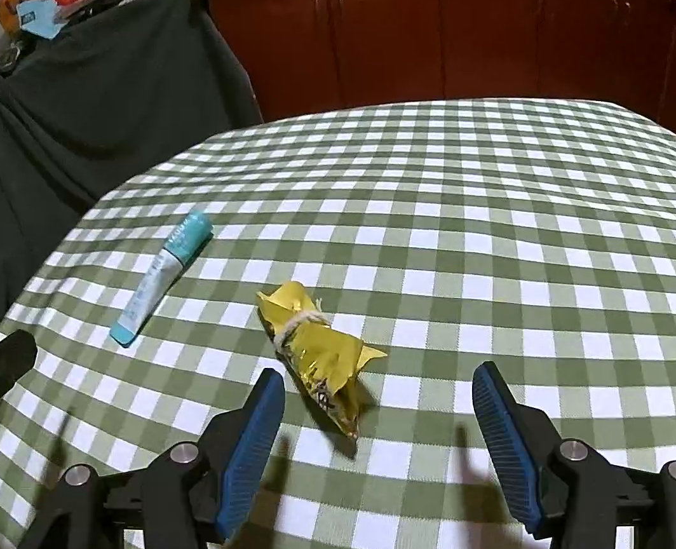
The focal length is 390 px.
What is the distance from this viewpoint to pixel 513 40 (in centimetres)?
103.6

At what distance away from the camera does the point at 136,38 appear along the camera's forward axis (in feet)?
3.08

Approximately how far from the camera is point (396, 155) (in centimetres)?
30.5

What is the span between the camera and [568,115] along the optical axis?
336mm

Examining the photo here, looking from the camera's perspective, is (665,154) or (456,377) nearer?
(456,377)

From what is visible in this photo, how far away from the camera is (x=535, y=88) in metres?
1.15

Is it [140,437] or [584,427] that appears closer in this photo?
[584,427]

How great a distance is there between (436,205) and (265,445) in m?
0.17

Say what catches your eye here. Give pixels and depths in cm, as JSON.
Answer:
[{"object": "crumpled yellow wrapper", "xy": [318, 354], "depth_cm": 13.6}]

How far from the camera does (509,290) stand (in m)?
0.17

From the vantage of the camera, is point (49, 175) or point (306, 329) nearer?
point (306, 329)

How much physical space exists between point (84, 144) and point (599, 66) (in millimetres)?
1892

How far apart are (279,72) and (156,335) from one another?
1128 mm

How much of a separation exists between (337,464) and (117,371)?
4.89 inches

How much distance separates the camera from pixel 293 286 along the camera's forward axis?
0.18 metres

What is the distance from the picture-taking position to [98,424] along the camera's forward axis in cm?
15.5

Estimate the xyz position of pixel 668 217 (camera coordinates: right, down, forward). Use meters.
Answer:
(0.221, -0.040, 0.192)

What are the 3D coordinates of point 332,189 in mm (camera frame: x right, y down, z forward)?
(-4, -56, 255)
